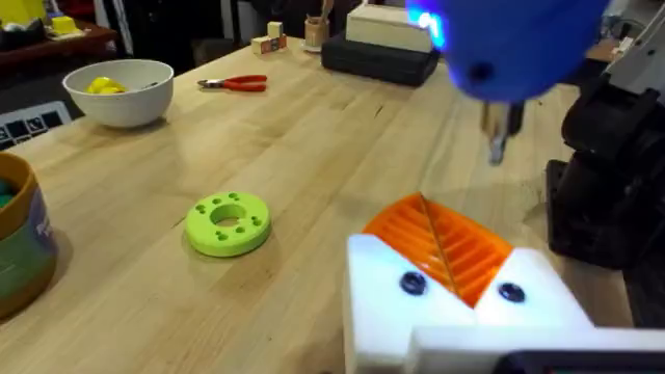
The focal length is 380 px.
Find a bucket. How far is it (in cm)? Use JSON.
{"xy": [19, 234], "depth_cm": 29.7}
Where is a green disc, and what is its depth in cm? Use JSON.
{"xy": [229, 223], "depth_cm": 41.9}
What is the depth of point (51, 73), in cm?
142.1
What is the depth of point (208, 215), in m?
0.402
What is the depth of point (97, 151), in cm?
53.8
